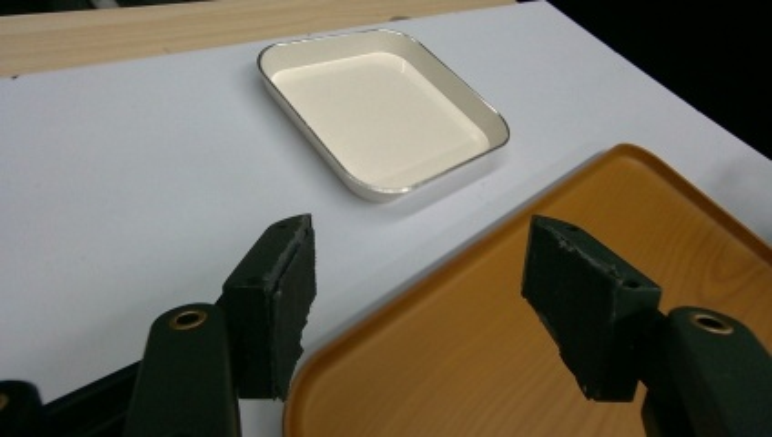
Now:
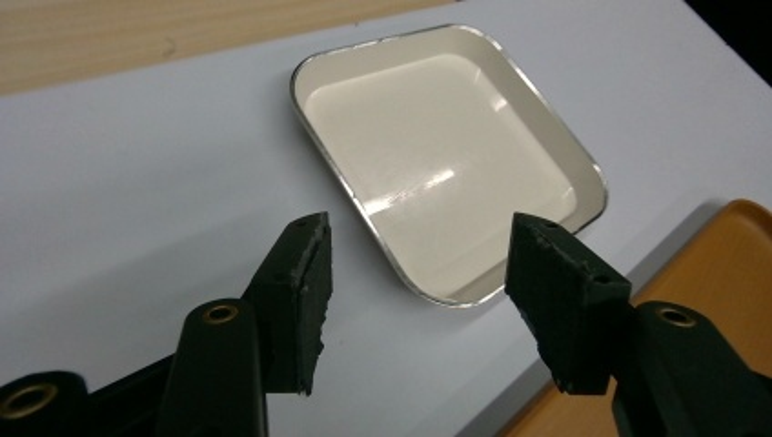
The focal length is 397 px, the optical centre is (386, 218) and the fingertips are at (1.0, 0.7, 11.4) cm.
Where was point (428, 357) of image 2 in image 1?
[379, 235]
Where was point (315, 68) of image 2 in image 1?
[277, 53]
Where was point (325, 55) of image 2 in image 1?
[283, 44]
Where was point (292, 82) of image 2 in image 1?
[259, 62]
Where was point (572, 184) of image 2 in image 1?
[484, 131]
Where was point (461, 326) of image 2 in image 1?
[405, 217]
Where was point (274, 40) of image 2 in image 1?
[245, 42]
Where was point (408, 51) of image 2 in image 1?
[349, 48]
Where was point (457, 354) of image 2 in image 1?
[403, 234]
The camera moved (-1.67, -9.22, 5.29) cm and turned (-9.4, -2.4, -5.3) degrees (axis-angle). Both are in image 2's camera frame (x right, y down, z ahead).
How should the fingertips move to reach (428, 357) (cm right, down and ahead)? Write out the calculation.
Match in image 1: (379, 235)
Lens distortion: small
With the camera's turn undone = (379, 235) rotated by (9.4, 2.4, 5.3) degrees = (397, 170)
Shift in y = 170 - 357 = -187 px
Pixels from centre = 170 - 218 = -48 px
Depth = (focal length × move down - pixels from centre × move ahead) / shift = (397 × (-9.22) - (-48) × 5.29) / (-187) = (-3660.34 - (-253.92)) / (-187) = -3406.42 / (-187) = 18.2 cm
Right of the camera = (x - centre x) × depth / focal length = (428 - 386) × 18.2 / 397 = 1.9 cm
Down from the camera = (y - centre y) × depth / focal length = (357 - 218) × 18.2 / 397 = 6.4 cm
Offset = (right, down, depth) - fingertips = (1.9, 6.4, 18.2) - (1.0, 0.7, 11.4) = (0.9, 5.7, 6.8) cm
If I closed now, would that point be between the fingertips? no
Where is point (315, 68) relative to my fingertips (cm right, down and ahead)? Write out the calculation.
Match in image 1: (277, 53)
Lens distortion: small
With the camera's turn undone = (277, 53) rotated by (9.4, 2.4, 5.3) degrees = (306, -37)
Shift in y = -37 - 68 = -105 px
Pixels from centre = -37 - 218 = -255 px
Depth = (focal length × move down - pixels from centre × move ahead) / shift = (397 × (-9.22) - (-255) × 5.29) / (-105) = (-3660.34 - (-1348.95)) / (-105) = -2311.39 / (-105) = 22.0 cm
Right of the camera = (x - centre x) × depth / focal length = (315 - 386) × 22.0 / 397 = -3.9 cm
Down from the camera = (y - centre y) × depth / focal length = (68 - 218) × 22.0 / 397 = -8.3 cm
Offset = (right, down, depth) - fingertips = (-3.9, -8.3, 22.0) - (1.0, 0.7, 11.4) = (-4.9, -9.0, 10.6) cm
If I closed now, would that point be between the fingertips? no
